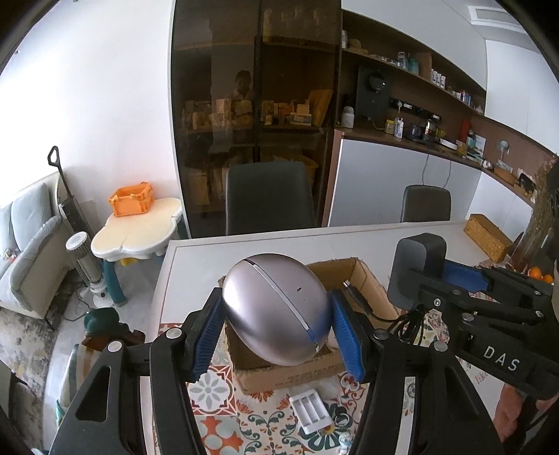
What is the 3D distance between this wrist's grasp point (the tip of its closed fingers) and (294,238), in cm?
51.6

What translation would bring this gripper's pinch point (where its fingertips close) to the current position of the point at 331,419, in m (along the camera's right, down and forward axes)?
(0.086, 0.252, 0.110)

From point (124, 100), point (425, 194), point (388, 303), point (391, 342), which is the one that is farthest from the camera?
point (124, 100)

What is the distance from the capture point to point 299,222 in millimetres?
965

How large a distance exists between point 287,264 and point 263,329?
0.035 metres

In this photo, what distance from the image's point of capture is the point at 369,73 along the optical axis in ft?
3.342

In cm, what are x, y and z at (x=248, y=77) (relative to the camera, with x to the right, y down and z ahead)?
(-14.3, -79.5, 84.2)

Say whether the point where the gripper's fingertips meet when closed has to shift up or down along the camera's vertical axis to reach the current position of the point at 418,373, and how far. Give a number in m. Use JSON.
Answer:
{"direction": "down", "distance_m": 0.017}

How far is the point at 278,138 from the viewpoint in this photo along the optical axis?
1.105 m

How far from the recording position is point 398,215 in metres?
1.277

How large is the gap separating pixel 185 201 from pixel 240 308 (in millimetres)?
1177

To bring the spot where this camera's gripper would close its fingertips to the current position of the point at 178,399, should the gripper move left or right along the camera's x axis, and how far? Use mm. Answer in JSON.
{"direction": "left", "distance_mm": 28}

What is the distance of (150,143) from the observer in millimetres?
1161

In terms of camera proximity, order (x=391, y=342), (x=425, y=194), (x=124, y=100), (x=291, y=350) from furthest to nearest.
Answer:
(x=124, y=100), (x=425, y=194), (x=291, y=350), (x=391, y=342)

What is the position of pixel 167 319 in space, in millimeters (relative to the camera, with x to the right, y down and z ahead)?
(-237, 174, 396)

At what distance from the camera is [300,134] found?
1.114 m

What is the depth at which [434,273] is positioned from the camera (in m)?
0.125

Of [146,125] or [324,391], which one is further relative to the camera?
[146,125]

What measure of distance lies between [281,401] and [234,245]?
0.434 metres

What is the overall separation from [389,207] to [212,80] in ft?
4.108

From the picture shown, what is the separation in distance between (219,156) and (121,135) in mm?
794

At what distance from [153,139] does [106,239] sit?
2.347 ft

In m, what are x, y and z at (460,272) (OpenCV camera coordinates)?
(0.140, 0.026, 0.119)

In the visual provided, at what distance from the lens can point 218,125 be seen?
0.973 meters

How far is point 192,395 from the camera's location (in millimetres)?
274

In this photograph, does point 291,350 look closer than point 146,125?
Yes

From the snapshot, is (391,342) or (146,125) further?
(146,125)
